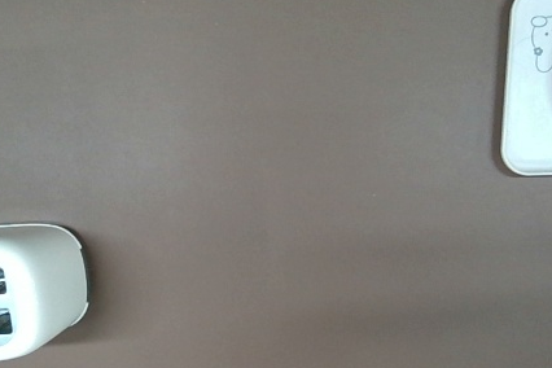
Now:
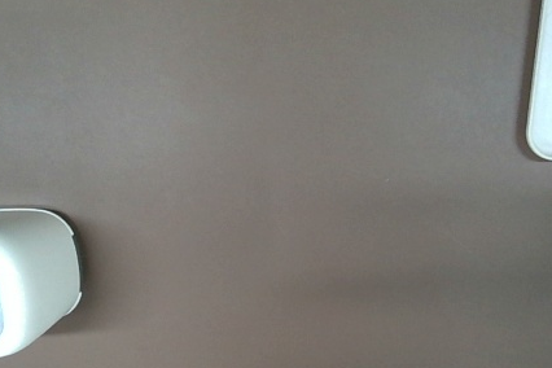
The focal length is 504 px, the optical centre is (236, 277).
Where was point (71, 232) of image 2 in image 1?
[80, 246]
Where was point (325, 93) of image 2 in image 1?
[315, 117]
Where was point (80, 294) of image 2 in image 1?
[87, 305]
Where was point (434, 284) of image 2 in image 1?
[422, 293]
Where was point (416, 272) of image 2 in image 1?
[404, 282]
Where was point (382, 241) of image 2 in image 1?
[371, 253]
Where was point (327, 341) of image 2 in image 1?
[321, 349]
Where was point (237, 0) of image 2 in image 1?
[233, 34]
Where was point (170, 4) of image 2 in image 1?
[172, 38]
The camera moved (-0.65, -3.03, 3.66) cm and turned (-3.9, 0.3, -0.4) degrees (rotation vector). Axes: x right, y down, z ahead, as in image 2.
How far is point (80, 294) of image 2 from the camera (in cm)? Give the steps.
Match in image 1: (87, 305)
Lens distortion: small
Without the rotation = (87, 305) rotated by (3.9, -0.3, 0.4) degrees = (84, 270)
Disparity in y = 270 − 294 = -24 px
Pixels from centre = 270 − 277 = -7 px
Depth = (focal length × move down − pixels from centre × move ahead) ÷ disparity = (504 × (-3.03) − (-7) × 3.66) ÷ (-24) = (-1527.12 − (-25.62)) ÷ (-24) = -1501.5 ÷ (-24) = 62.6 cm
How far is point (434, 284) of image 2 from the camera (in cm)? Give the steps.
Match in image 1: (422, 293)
Lens distortion: small
Without the rotation = (422, 293) rotated by (3.9, -0.3, 0.4) degrees = (419, 260)
Disparity in y = 260 − 284 = -24 px
Pixels from centre = 260 − 277 = -17 px
Depth = (focal length × move down − pixels from centre × move ahead) ÷ disparity = (504 × (-3.03) − (-17) × 3.66) ÷ (-24) = (-1527.12 − (-62.22)) ÷ (-24) = -1464.9 ÷ (-24) = 61.0 cm
